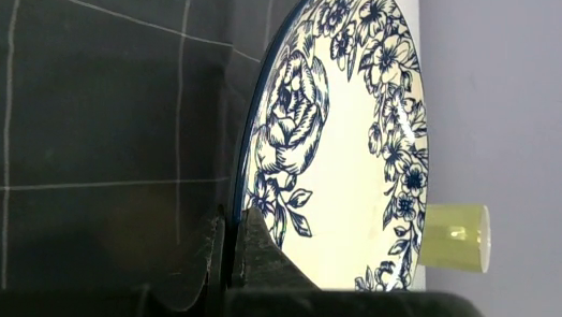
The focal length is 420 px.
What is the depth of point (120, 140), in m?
0.218
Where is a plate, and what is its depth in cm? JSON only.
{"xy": [334, 159], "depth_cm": 21.5}
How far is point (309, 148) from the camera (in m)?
0.194
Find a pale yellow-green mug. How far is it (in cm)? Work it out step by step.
Position in the image: (456, 242)
Endpoints: (453, 268), (461, 204)
Apparent span = sqrt((461 - 453)^2 + (268 - 204)^2) = 64 px
Physical span: about 7.8 cm
Depth = focal length * physical span / apparent span = 420 * 7.8 / 64 = 51.2 cm
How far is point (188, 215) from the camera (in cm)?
25.7
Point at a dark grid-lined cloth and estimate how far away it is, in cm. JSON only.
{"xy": [89, 39], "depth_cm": 20.2}
